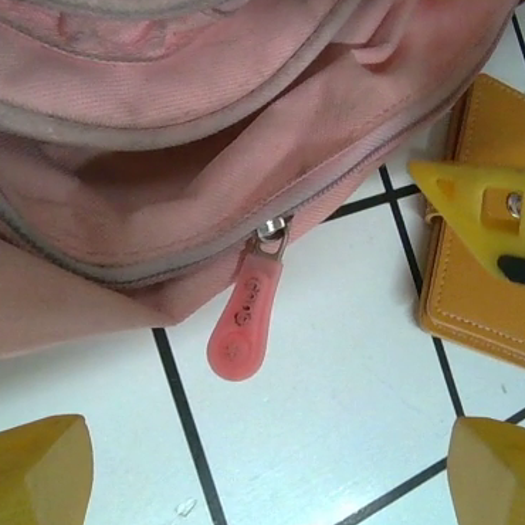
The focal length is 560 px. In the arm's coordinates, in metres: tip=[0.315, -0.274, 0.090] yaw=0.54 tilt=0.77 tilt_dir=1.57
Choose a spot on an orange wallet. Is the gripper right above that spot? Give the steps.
Orange wallet: pixel (504, 315)
Going straight down, the gripper lands at: (145, 401)
Error right in the image: about 0.128 m
Error up in the image: about 0.027 m
Image right, in the arm's axes = (cos(yaw), sin(yaw)) = (cos(0.54), sin(0.54)) = (0.858, 0.514)
Image up, in the arm's axes = (-sin(yaw), cos(yaw)) = (-0.514, 0.858)
Move = error right * image right + error up * image up = 0.128 * (0.858, 0.514) + 0.027 * (-0.514, 0.858) = (0.096, 0.089) m
Target = tip + move = (0.315, -0.274) + (0.096, 0.089) = (0.411, -0.185) m
Length of the move = sqrt(0.096^2 + 0.089^2) = 0.131 m
Lined up (within 0.02 m)? 0.131 >= 0.02, so no
